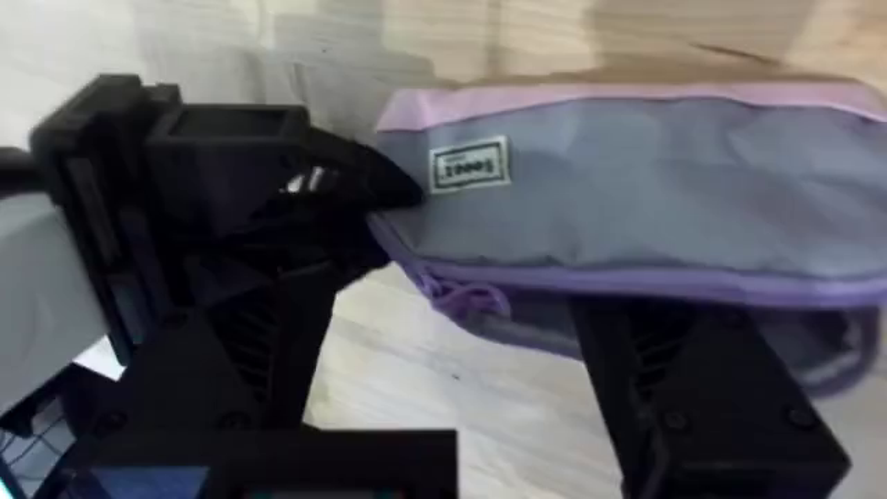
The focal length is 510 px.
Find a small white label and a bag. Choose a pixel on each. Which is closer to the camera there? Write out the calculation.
Small white label: at (469, 165), depth ≈ 21.9 cm
Bag: at (690, 191), depth ≈ 17.0 cm
Depths: 17.0 < 21.9
Closer: bag
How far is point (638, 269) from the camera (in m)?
0.18
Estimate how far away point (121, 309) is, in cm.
19.4
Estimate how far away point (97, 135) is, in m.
0.17
